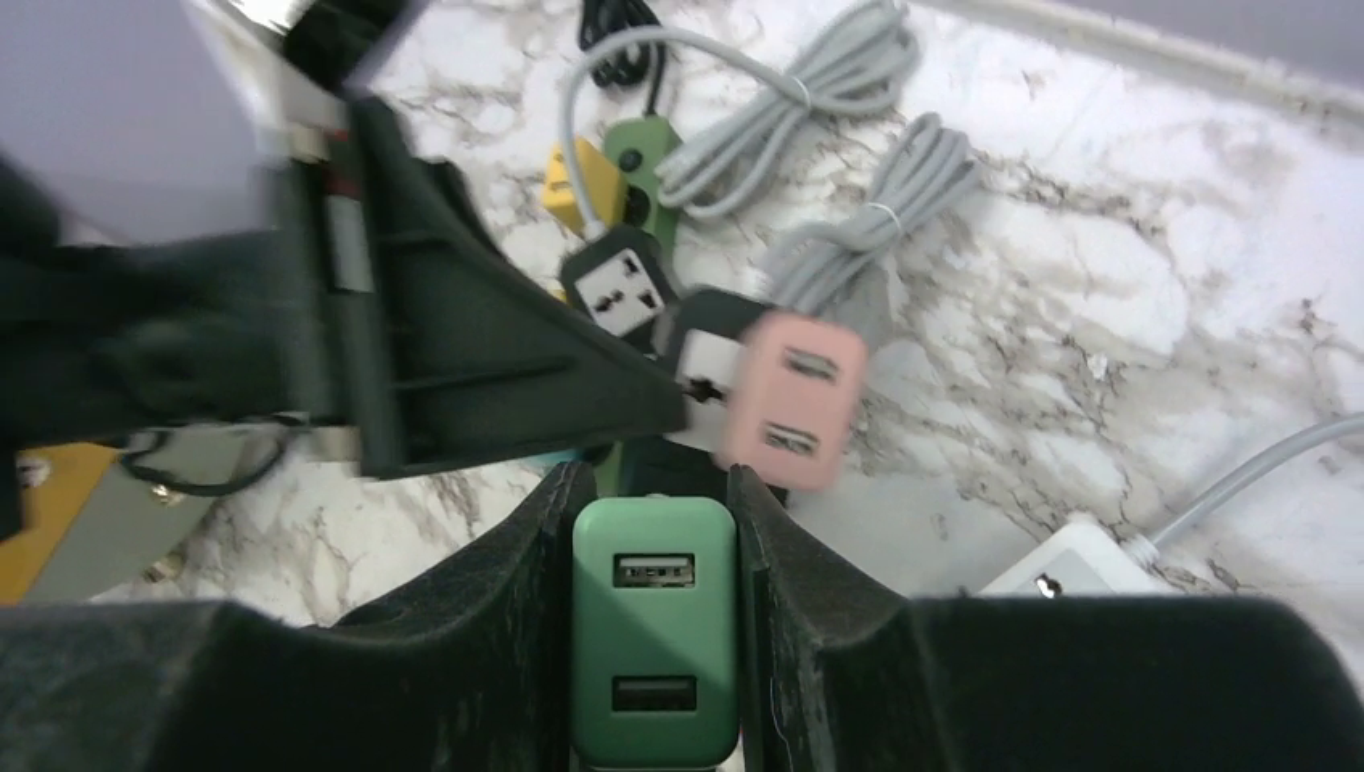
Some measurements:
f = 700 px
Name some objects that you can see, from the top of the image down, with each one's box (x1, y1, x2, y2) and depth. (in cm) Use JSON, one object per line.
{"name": "gray coiled cable", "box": [558, 0, 918, 240], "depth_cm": 39.0}
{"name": "gray coiled cable", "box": [750, 114, 980, 314], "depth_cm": 36.7}
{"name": "yellow plastic block", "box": [542, 137, 627, 236], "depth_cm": 38.5}
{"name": "white power strip", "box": [981, 515, 1174, 598], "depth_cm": 27.5}

